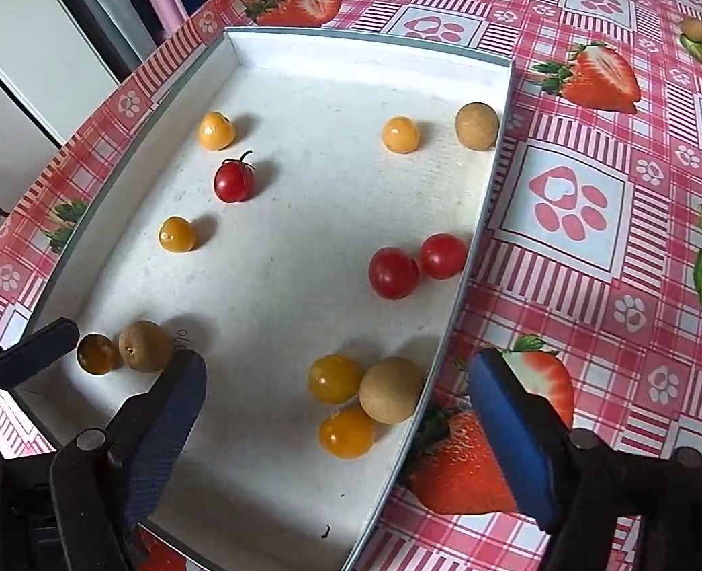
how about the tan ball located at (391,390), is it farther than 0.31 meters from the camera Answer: no
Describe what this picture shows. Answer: A gripper with dark fingers is held over a shallow white tray holding small red, yellow-orange and brown round items, on a table with a pink and white patterned cloth.
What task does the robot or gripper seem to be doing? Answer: Picking or sorting small round items
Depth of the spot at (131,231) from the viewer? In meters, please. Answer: 0.235 meters
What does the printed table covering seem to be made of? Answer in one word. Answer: Plastic
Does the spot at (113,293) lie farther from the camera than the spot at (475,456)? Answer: yes
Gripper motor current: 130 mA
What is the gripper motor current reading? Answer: 130 mA
